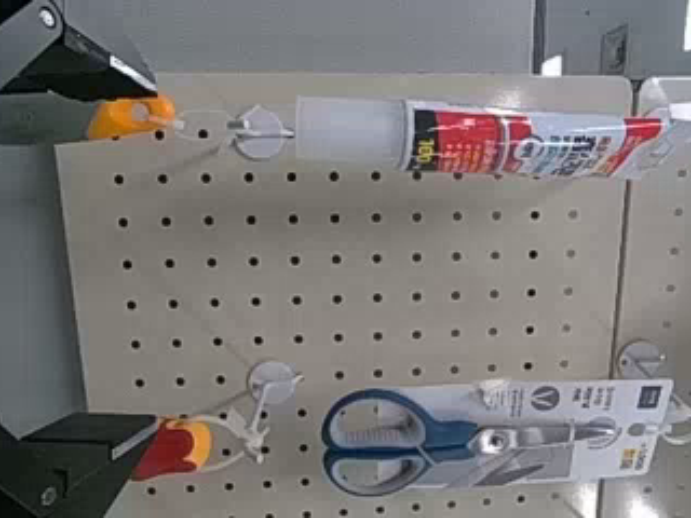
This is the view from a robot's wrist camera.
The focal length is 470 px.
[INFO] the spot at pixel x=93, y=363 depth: 345mm
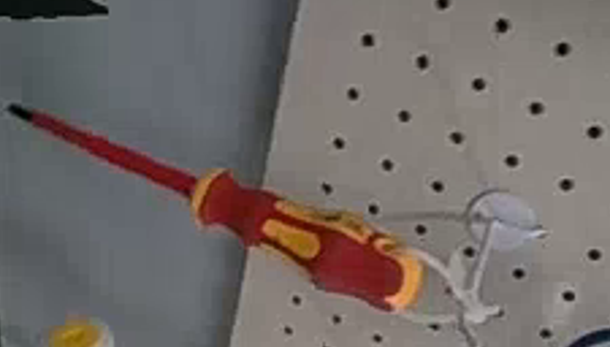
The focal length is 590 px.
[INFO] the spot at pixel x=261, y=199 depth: 247mm
